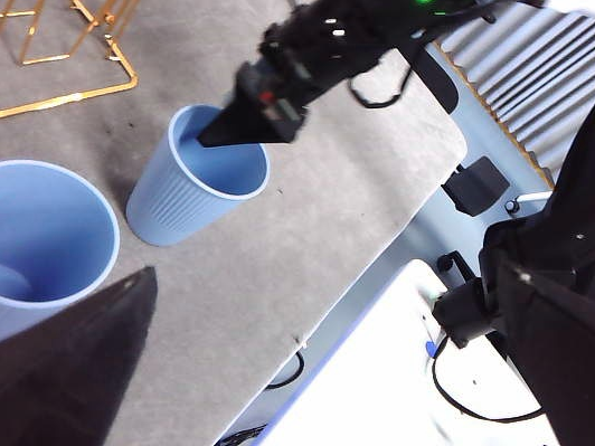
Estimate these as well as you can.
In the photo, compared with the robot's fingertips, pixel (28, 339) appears lower.
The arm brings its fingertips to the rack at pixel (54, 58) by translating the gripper 24.5 cm left, 1.2 cm up and 35.1 cm forward.
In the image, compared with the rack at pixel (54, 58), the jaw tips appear lower.
